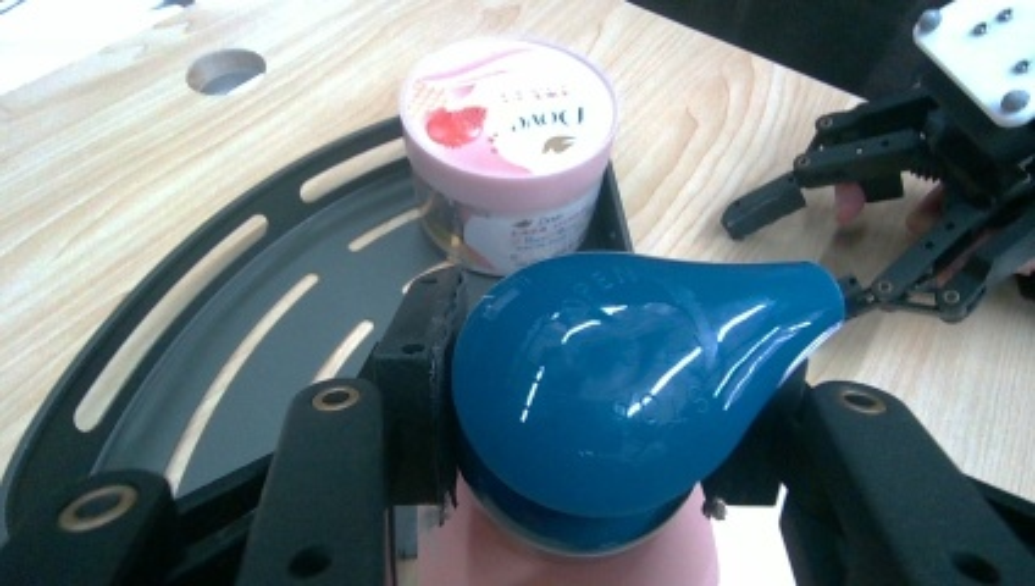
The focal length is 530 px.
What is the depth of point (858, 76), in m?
1.060
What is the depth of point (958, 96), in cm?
19.8
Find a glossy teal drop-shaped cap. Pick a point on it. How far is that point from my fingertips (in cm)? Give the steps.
Where the fingertips would meet: pixel (562, 328), depth: about 11.4 cm
Glossy teal drop-shaped cap: pixel (626, 355), depth: about 7.4 cm
Ahead = object depth - fingertip depth = 7.4 - 11.4 = -4.0 cm
Right of the fingertips: about 0.6 cm
Down from the fingertips: about 0.1 cm
Total distance = sqrt(ahead^2 + right^2 + down^2) = sqrt((-4.0)^2 + 0.6^2 + 0.1^2) = 4.0 cm
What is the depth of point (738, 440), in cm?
7.6
